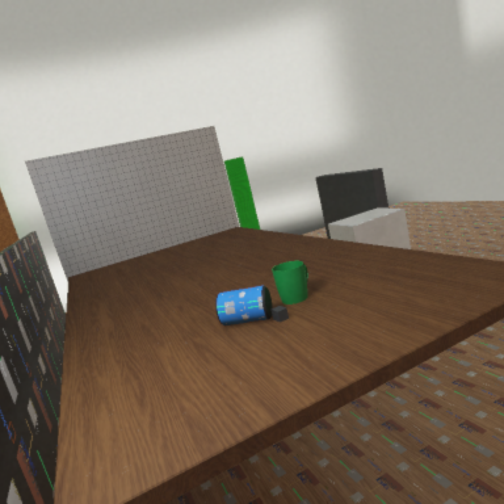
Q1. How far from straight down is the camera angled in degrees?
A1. 78

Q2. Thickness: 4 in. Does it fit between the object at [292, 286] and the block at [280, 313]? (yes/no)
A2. no

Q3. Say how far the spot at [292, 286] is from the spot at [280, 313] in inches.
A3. 4

